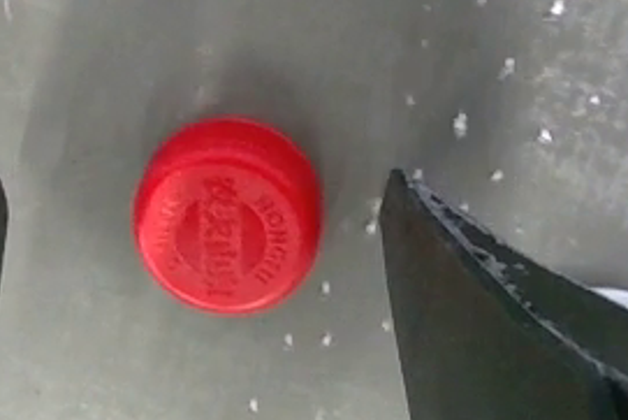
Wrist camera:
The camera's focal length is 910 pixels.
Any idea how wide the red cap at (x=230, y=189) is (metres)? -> 0.031 metres, roughly.
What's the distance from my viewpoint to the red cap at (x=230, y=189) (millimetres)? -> It's 146 millimetres away.
